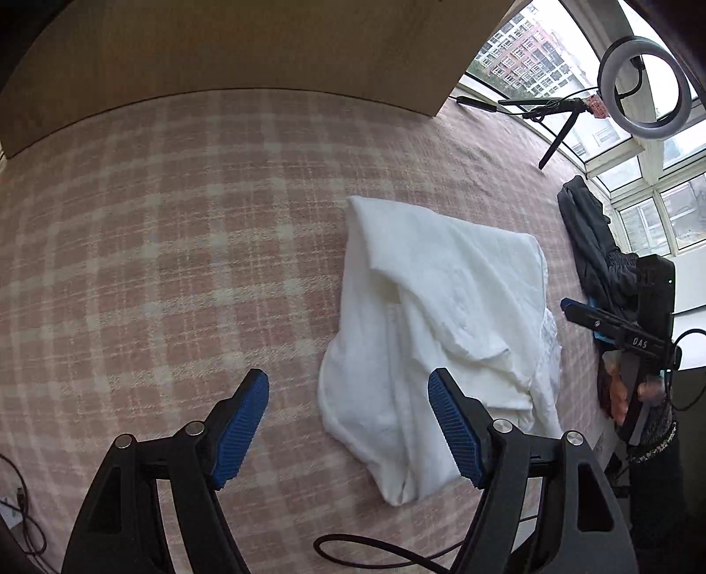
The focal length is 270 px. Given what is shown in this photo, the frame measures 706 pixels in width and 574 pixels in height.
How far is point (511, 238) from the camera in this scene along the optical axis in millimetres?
242

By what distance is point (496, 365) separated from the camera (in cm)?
19.6

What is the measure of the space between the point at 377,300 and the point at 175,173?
0.174 metres

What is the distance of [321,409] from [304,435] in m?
0.021

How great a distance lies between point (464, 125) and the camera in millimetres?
310

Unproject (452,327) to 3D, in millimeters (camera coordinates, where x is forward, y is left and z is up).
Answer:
(176, -70, -21)

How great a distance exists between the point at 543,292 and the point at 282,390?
27.6 centimetres

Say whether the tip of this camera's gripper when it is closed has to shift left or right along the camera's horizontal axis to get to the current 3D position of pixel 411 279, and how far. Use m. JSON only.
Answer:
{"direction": "right", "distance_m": 0.040}

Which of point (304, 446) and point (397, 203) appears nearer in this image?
point (304, 446)

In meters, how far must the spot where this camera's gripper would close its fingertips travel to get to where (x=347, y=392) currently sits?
0.042

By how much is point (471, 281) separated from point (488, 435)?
0.500 ft

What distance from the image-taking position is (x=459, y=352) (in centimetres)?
17.7

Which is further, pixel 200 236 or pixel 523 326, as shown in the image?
pixel 523 326

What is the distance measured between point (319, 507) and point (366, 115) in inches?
13.68

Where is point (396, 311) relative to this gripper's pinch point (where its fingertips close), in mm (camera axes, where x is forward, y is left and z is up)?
(44, -31, 25)

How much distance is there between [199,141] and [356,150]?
0.135 meters

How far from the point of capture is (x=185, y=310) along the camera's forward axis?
14.5 centimetres

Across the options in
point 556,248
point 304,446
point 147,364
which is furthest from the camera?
point 556,248

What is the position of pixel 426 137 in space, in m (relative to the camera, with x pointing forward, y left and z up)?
(0.265, -0.089, 0.183)

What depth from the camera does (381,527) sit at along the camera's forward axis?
159 mm

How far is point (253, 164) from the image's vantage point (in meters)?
0.180

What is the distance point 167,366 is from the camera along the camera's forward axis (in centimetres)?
13.4

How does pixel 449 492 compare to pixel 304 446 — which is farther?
pixel 449 492

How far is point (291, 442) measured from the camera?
15.3cm

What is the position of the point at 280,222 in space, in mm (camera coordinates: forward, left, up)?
(179, 47, 51)

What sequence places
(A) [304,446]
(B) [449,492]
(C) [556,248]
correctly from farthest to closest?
(C) [556,248]
(B) [449,492]
(A) [304,446]

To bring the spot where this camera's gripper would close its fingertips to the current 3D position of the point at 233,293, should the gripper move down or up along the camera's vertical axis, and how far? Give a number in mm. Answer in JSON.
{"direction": "up", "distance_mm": 37}
